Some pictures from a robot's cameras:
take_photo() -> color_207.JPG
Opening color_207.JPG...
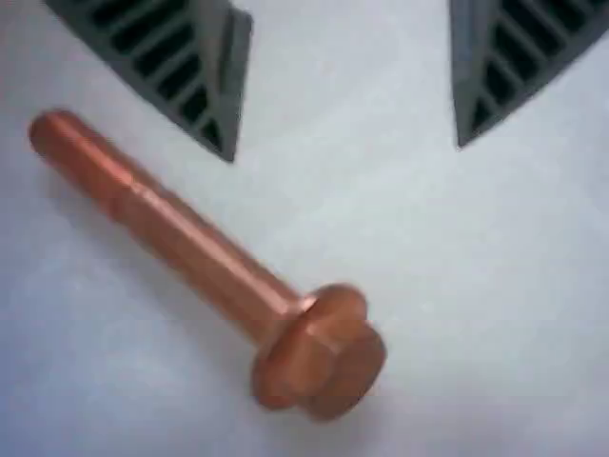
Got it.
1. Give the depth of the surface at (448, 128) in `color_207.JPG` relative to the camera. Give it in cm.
13.5 centimetres.
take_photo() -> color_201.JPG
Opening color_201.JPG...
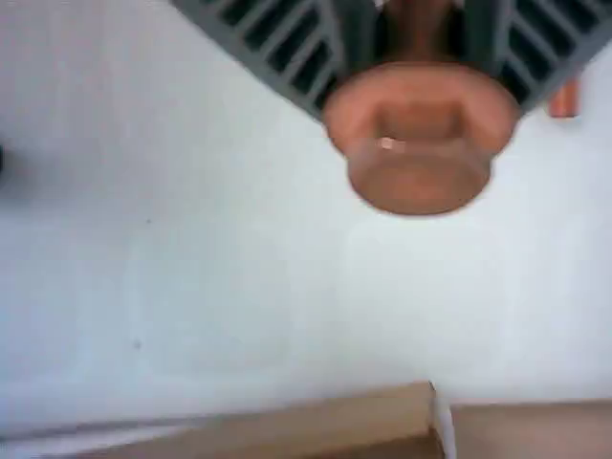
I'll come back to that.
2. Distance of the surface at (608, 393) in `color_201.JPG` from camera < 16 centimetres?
No.
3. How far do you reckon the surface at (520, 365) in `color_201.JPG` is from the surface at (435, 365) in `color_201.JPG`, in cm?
5.5 centimetres.
